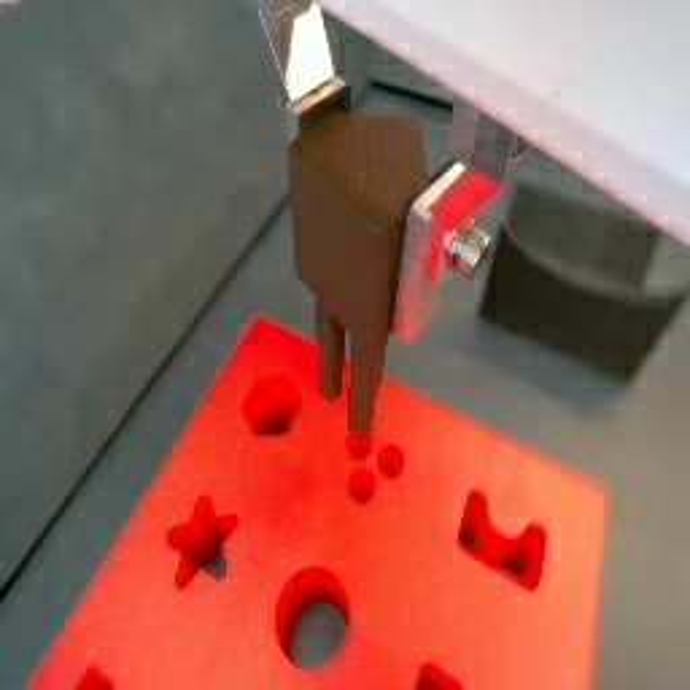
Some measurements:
Is the point at [20, 402] less than 19 cm from the camera?
A. Yes
B. No
B. No
Is the point at [216, 165] less than 60 cm from the camera?
A. Yes
B. No
A. Yes
Is the point at [222, 79] less than 100 cm from the camera?
A. Yes
B. No
A. Yes
